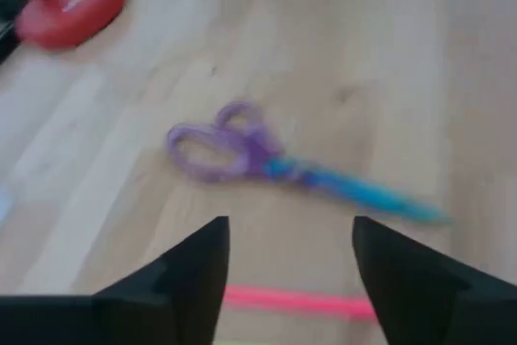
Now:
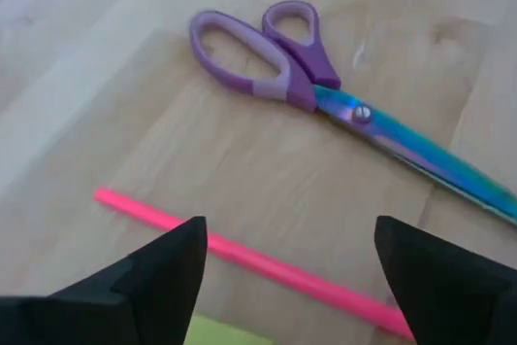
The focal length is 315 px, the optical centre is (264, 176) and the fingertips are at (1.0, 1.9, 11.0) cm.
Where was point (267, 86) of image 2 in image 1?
[233, 170]
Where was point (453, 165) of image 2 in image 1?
[369, 190]
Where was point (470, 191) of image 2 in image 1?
[385, 205]
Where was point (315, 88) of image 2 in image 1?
[270, 159]
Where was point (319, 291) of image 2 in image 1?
[305, 302]
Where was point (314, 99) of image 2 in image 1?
[270, 167]
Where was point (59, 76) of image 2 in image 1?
[80, 201]
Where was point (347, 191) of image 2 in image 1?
[307, 229]
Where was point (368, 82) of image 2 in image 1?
[303, 144]
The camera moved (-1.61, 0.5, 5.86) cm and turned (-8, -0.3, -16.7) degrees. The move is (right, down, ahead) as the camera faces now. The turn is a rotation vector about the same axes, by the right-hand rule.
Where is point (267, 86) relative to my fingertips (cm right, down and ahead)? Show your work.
Same point in image 1: (233, 170)
Lens distortion: small
Corrected for the turn = (233, 170) rotated by (8, 0.3, 16.7) degrees = (244, 118)
Shift in y = 118 − 86 = 32 px
Pixels from centre = 118 − 176 = -58 px
Depth = (focal length × move down − pixels from centre × move ahead) / shift = (315 × 0.5 − (-58) × 5.86) / 32 = (157.5 − (-339.88)) / 32 = 497.38 / 32 = 15.5 cm
Right of the camera = (x − centre x) × depth / focal length = (267 − 264) × 15.5 / 315 = 0.1 cm
Down from the camera = (y − centre y) × depth / focal length = (86 − 176) × 15.5 / 315 = -4.4 cm
From the fingertips = (right, down, depth) − fingertips = (0.1, -4.4, 15.5) − (1.0, 1.9, 11.0) = (-0.9, -6.3, 4.5) cm
Is that point where the fingertips would close? no
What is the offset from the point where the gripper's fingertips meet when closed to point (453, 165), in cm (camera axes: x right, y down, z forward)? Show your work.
Same point in image 1: (369, 190)
Lens distortion: small
Corrected for the turn = (369, 190) rotated by (8, 0.3, 16.7) degrees = (368, 176)
Shift in x = 368 − 453 = -85 px
Pixels from centre = 368 − 264 = 104 px
Depth = (focal length × move right − pixels from centre × move ahead) / shift = (315 × (-1.61) − 104 × 5.86) / (-85) = (-507.15 − 609.44) / (-85) = -1116.59 / (-85) = 13.1 cm
Right of the camera = (x − centre x) × depth / focal length = (453 − 264) × 13.1 / 315 = 7.9 cm
Down from the camera = (y − centre y) × depth / focal length = (165 − 176) × 13.1 / 315 = -0.5 cm
From the fingertips = (right, down, depth) − fingertips = (7.9, -0.5, 13.1) − (1.0, 1.9, 11.0) = (6.9, -2.4, 2.1) cm
Is that point where the fingertips would close? no
